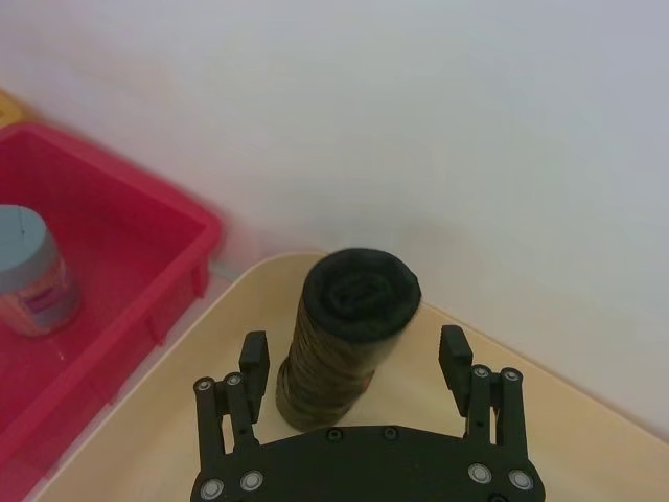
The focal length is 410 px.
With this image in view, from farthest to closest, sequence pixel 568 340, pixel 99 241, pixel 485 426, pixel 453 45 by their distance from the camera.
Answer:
pixel 99 241
pixel 568 340
pixel 453 45
pixel 485 426

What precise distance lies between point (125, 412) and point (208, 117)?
169 millimetres

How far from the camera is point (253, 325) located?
0.942 ft

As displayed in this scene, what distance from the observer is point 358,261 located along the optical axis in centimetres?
17.2

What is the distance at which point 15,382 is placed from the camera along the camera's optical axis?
25.3cm

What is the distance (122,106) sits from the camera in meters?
0.277

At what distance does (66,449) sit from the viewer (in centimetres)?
24.0

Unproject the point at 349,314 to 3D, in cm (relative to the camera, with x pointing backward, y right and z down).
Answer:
(-16.2, 0.5, 2.5)

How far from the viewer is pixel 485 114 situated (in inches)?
6.36

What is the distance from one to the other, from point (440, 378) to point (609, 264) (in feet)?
0.456

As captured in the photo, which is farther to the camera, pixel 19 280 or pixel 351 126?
pixel 19 280

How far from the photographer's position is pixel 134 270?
311 millimetres

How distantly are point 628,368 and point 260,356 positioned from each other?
191mm

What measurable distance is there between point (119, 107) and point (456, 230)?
238 millimetres

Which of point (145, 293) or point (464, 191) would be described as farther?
point (145, 293)

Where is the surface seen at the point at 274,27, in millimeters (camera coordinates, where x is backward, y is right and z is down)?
(-184, -28, -101)

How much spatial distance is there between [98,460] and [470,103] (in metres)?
0.238

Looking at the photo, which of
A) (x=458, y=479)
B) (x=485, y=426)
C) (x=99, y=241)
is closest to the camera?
(x=458, y=479)

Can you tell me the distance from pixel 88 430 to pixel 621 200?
0.306 metres

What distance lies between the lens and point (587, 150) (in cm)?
15.1

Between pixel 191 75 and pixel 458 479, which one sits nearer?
pixel 458 479

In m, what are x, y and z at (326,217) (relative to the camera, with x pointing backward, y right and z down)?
(-0.254, -0.006, -0.021)

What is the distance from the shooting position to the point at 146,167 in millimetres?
301
